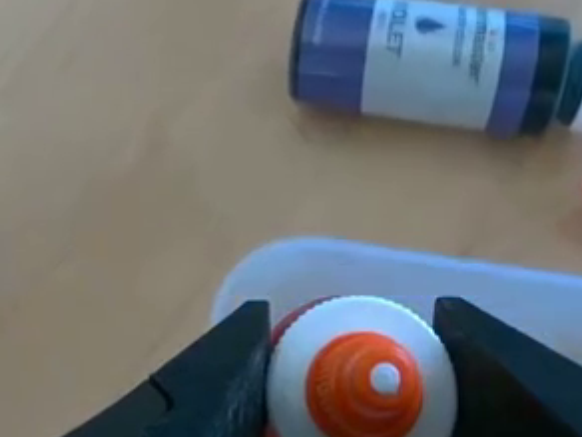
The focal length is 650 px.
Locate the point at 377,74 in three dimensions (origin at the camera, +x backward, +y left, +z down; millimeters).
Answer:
(-183, -24, -40)

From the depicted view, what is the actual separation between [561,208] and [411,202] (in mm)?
45

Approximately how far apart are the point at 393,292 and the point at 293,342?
4.9 cm

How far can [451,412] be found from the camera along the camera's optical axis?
9.1cm

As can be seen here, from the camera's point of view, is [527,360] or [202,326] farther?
[202,326]

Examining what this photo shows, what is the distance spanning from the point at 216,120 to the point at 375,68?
0.06 metres

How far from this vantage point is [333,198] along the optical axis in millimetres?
205

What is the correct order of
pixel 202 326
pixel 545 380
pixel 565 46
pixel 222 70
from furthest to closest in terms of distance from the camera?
1. pixel 222 70
2. pixel 202 326
3. pixel 565 46
4. pixel 545 380

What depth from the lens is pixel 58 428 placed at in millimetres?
195

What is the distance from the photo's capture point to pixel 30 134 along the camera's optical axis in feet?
0.73

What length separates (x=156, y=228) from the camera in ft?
0.68

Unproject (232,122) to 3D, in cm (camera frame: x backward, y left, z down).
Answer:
(-21.6, 2.0, -3.2)

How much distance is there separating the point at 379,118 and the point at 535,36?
0.175ft

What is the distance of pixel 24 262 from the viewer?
0.687 ft

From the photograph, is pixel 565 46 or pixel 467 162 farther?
pixel 467 162

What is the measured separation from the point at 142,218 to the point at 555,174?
0.430 ft

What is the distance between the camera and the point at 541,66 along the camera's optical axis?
0.18 metres

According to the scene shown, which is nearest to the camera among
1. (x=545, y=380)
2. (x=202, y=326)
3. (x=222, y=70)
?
(x=545, y=380)

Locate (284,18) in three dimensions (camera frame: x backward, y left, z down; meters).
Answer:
(-0.224, 0.003, -0.069)

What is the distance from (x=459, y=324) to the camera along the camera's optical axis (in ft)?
0.31

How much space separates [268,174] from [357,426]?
13.2cm

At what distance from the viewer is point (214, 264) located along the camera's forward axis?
0.20 meters
